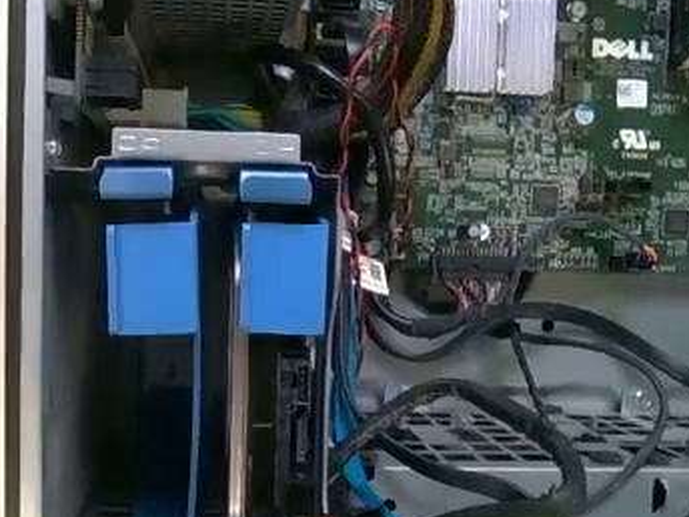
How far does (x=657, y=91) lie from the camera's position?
35.3 cm

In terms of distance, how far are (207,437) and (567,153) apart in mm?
203

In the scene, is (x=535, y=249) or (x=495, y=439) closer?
(x=495, y=439)

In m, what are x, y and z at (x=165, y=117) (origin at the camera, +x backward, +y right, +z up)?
(-0.233, -0.053, 0.042)

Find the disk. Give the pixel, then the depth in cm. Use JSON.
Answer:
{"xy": [281, 391], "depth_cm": 19.3}

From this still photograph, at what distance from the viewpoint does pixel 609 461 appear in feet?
0.890

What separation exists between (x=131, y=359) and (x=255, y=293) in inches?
6.08

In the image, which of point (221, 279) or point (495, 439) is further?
point (495, 439)

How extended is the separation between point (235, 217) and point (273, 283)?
0.80 inches

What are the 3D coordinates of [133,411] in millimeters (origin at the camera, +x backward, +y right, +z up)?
(-321, -88, -64)

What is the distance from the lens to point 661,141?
35.4 cm

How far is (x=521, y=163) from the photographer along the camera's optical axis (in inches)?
13.45

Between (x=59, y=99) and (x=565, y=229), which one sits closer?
(x=59, y=99)

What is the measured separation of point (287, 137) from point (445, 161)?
0.516 feet

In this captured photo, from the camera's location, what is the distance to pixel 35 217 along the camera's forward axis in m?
0.168

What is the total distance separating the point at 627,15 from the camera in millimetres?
349

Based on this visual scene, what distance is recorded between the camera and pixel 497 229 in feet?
1.117

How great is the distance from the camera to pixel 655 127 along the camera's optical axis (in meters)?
0.353
